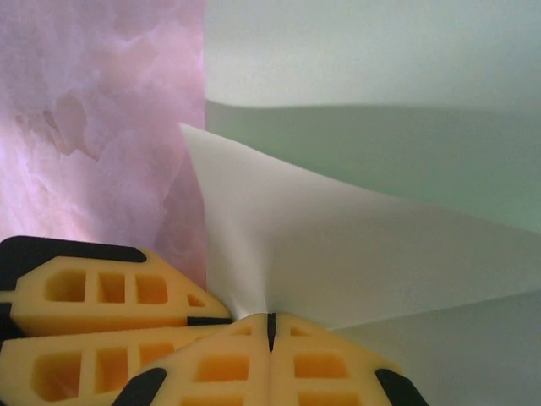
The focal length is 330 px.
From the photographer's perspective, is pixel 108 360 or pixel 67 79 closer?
pixel 108 360

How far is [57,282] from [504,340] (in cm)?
11.2

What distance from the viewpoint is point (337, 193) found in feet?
0.25

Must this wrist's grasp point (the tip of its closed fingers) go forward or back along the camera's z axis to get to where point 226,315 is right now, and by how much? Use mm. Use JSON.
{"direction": "forward", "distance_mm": 18}

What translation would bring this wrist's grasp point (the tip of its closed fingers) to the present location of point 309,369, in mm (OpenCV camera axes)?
(8, 0, -22)

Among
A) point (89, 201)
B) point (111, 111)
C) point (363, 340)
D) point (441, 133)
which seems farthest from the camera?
point (89, 201)

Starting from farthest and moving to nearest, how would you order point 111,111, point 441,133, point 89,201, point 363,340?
point 89,201, point 111,111, point 363,340, point 441,133

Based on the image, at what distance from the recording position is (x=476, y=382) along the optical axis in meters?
0.07

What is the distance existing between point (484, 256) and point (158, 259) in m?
0.10

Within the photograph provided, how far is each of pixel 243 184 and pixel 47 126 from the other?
123mm

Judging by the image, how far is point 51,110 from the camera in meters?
0.15

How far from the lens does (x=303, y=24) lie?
0.07 m

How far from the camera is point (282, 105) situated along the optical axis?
3.19 inches

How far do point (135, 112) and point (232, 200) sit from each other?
0.169ft

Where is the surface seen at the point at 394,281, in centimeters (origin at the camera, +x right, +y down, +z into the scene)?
(2.8, 1.7, 7.4)

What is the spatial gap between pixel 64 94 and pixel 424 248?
0.15 metres

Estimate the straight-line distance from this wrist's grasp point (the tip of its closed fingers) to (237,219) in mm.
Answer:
33

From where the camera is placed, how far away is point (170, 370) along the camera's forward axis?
0.207ft

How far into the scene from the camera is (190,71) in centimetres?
9.5

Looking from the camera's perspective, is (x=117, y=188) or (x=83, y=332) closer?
(x=83, y=332)

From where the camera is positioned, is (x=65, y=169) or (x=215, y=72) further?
(x=65, y=169)

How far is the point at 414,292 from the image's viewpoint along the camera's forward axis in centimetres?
7.3

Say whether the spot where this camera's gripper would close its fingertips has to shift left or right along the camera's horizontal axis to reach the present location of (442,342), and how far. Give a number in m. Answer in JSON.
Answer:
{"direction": "right", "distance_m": 0.038}

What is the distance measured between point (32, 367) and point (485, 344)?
9.9 centimetres

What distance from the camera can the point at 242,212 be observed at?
0.309 feet

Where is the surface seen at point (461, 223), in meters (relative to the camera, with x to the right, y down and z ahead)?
(0.038, 0.003, 0.065)

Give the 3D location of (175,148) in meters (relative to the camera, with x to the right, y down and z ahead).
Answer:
(-0.031, -0.019, 0.108)
